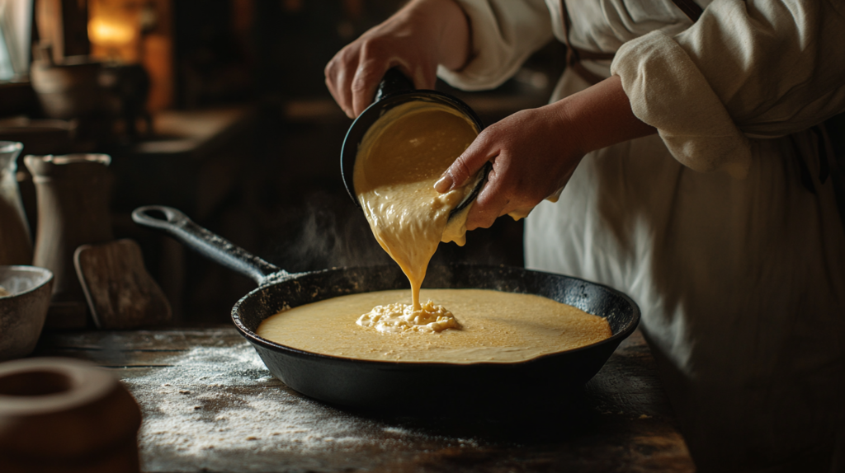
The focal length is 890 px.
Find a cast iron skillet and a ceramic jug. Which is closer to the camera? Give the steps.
Cast iron skillet: at (402, 374), depth ~ 69.4 cm
Ceramic jug: at (69, 225), depth ~ 98.9 cm
Comparison: 69.4 < 98.9
Closer to the camera: cast iron skillet
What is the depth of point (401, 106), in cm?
91.0
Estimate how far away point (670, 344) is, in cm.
97.2
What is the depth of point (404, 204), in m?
0.88
